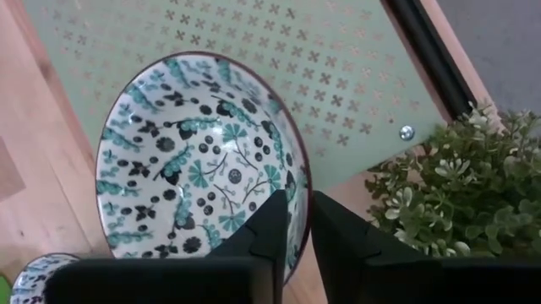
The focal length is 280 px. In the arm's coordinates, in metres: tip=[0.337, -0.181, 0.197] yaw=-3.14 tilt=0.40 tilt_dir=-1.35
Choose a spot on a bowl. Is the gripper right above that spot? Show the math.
Bowl: at (29, 285)
Spot straight below the gripper: (296, 176)
Gap right in the picture ≈ -0.290 m
Gap up in the picture ≈ -0.121 m
Picture right, in the arm's axes = (cos(yaw), sin(yaw)) = (cos(-3.14), sin(-3.14)) = (-1.000, -0.002)
Picture up, in the arm's axes = (-sin(yaw), cos(yaw)) = (0.002, -1.000)
Move = gap right × picture right + gap up × picture up = -0.290 × (-1.000, -0.002) + (-0.121) × (0.002, -1.000) = (0.290, 0.122) m
Target = tip + move = (0.337, -0.181) + (0.290, 0.122) = (0.627, -0.059) m
Length of the move = √(0.290² + 0.122²) = 0.315 m
Lined up (within 0.02 m)? 0.315 ≥ 0.02, so no
